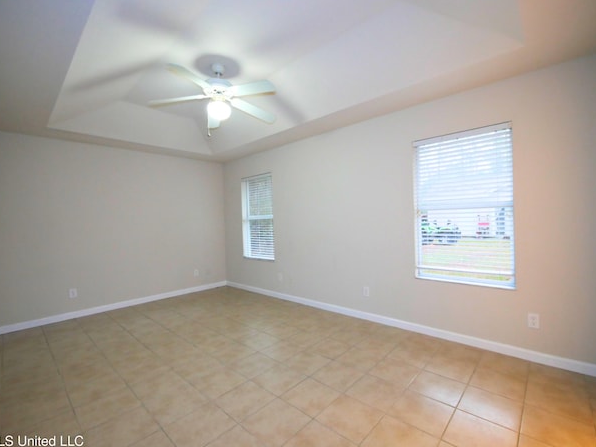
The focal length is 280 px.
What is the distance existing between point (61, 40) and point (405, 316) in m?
3.61

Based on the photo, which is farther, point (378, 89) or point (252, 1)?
point (378, 89)

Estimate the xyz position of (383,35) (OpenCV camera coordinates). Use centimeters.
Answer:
(68, -150, 219)

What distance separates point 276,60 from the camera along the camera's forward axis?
8.58 ft

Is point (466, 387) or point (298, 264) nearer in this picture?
point (466, 387)

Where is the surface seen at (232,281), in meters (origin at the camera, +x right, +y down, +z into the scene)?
(-1.23, 1.10, 5.30)

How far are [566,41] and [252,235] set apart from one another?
14.3ft

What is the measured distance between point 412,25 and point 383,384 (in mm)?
2679

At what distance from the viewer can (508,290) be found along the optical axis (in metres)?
2.32

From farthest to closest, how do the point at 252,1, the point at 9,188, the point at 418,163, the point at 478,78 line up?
the point at 9,188
the point at 418,163
the point at 478,78
the point at 252,1

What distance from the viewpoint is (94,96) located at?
288 centimetres

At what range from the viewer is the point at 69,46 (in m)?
1.84

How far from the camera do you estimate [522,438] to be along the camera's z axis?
4.87 ft

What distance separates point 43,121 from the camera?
307cm

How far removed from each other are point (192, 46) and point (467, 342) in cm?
359

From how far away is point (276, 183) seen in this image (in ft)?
14.2

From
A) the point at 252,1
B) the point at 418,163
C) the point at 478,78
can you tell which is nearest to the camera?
the point at 252,1

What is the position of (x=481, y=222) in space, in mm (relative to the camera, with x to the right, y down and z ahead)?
(1671, -10, 2478)

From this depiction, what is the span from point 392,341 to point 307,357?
2.87ft

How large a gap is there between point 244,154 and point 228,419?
3.86 metres

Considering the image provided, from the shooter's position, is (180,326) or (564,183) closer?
(564,183)

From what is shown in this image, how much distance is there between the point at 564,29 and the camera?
1.68 meters

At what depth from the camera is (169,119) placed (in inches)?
158
